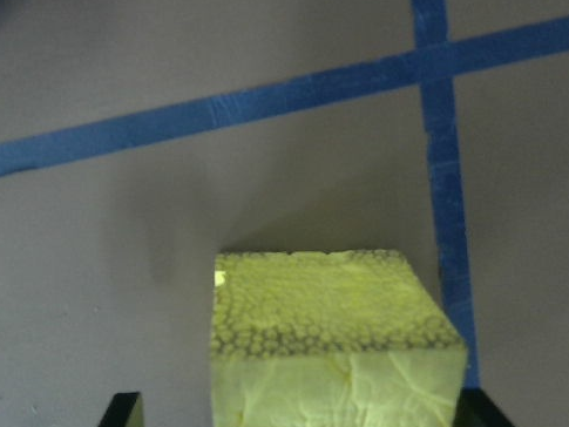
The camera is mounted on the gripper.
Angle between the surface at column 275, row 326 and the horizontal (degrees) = 90
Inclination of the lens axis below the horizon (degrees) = 70
